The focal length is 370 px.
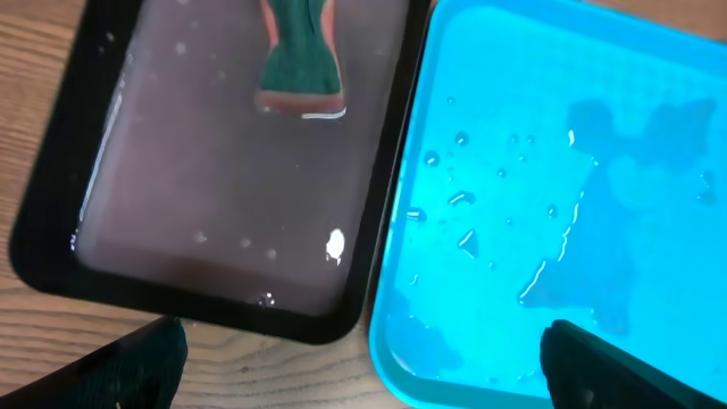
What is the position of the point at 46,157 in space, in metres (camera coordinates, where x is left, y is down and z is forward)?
(0.167, -0.025, 0.191)

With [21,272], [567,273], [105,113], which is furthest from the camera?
[567,273]

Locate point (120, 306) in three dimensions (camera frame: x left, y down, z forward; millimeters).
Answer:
(126, 52, 189)

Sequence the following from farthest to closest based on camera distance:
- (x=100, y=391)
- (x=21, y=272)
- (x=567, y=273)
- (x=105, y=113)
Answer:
(x=567, y=273)
(x=105, y=113)
(x=21, y=272)
(x=100, y=391)

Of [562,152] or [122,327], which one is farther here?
[562,152]

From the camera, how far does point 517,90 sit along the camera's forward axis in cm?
27.1

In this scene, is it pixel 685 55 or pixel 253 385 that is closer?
pixel 253 385

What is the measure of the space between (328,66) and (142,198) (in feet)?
0.465

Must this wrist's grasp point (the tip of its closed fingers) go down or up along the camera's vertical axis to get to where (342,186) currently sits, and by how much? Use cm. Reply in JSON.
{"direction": "up", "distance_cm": 4.6}

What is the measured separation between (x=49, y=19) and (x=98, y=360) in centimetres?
26.6

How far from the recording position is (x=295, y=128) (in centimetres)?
24.5

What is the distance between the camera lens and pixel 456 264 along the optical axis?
0.842ft

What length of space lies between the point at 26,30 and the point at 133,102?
80 millimetres

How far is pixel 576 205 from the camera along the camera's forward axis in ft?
0.888

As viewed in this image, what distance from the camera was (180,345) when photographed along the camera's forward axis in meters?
0.093

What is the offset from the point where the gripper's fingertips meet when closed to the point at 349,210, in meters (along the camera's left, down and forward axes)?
(0.010, -0.030, 0.152)

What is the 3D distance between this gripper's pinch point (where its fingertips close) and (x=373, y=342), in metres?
0.150

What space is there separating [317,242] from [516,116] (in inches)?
6.69

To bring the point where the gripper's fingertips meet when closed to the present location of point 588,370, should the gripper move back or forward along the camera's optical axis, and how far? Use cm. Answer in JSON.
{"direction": "back", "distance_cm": 1.8}

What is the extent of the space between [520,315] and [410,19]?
0.729ft

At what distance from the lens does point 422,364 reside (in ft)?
0.820

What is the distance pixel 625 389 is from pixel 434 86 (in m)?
0.228

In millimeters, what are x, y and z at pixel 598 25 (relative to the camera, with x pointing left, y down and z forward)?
(-176, -136, 276)

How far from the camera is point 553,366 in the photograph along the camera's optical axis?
91 millimetres

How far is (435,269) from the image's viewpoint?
0.835 ft

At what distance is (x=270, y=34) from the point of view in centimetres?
23.0
